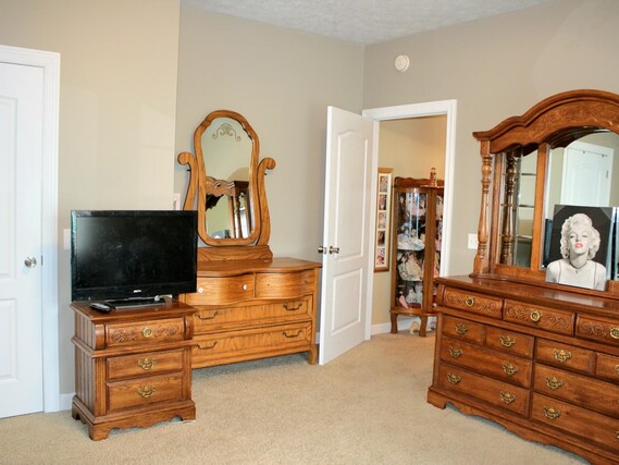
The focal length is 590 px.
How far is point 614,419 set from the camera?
300 cm

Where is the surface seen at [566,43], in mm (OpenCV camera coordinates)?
(1665, -1228, 3843)

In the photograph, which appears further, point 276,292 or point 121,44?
point 276,292

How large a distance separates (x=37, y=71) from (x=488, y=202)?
117 inches

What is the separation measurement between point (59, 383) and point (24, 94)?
5.65 feet

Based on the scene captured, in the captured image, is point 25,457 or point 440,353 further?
point 440,353

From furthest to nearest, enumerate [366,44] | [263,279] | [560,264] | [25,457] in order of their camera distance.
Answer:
[366,44] → [263,279] → [560,264] → [25,457]

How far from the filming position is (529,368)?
3.36 m

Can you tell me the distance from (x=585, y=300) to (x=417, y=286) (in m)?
2.55

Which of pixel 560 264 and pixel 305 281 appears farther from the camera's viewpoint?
pixel 305 281

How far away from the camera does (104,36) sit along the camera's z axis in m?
3.55

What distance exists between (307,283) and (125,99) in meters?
1.90

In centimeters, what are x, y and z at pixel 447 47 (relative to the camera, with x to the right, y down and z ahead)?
(107, -143, 459)

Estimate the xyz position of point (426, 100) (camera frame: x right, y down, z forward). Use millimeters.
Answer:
(947, -1061, 4772)

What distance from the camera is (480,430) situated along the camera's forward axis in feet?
11.5

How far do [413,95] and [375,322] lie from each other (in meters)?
2.20

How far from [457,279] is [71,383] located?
2.51m

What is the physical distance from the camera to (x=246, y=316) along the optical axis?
171 inches

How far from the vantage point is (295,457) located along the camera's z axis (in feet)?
10.1

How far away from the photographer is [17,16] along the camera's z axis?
10.8ft

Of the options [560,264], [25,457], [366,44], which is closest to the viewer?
[25,457]

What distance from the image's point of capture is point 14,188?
3372 mm

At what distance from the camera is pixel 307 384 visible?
420cm
